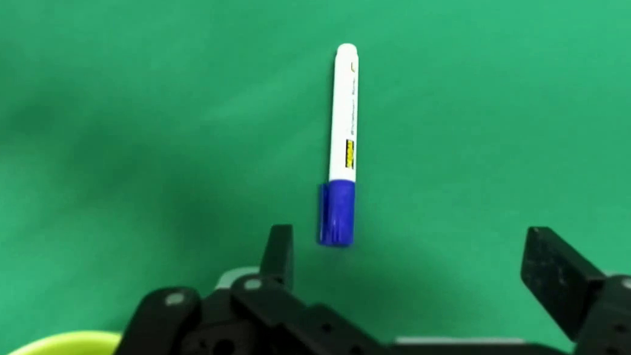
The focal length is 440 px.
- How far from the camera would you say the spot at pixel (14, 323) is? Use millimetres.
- approx. 240 millimeters
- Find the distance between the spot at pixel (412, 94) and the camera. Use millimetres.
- approx. 295 millimeters
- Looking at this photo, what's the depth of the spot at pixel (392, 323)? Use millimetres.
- approx. 244 millimeters
